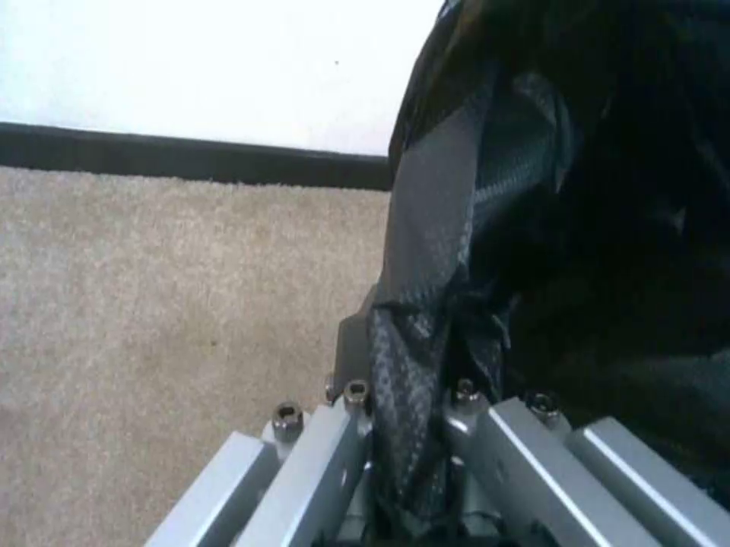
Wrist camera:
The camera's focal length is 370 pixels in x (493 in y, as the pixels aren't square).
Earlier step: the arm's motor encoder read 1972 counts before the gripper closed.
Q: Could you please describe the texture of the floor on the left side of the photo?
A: It has a fuzzy, speckled carpet texture.
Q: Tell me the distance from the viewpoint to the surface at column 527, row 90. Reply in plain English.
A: The camera sees the surface at column 527, row 90 at a depth of 12.4 cm.
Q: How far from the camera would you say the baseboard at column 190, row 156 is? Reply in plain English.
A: The camera sees the baseboard at column 190, row 156 at a depth of 53.7 cm.
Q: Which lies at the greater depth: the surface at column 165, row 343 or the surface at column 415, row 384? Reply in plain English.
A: Comparing how far the surface at column 165, row 343 and the surface at column 415, row 384 are from the camera, the farther is the surface at column 165, row 343.
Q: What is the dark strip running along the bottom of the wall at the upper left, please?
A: A baseboard
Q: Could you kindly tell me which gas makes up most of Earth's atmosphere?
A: Nitrogen
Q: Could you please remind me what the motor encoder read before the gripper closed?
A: 1972 counts
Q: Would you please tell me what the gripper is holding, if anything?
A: Shiny black bag-like material
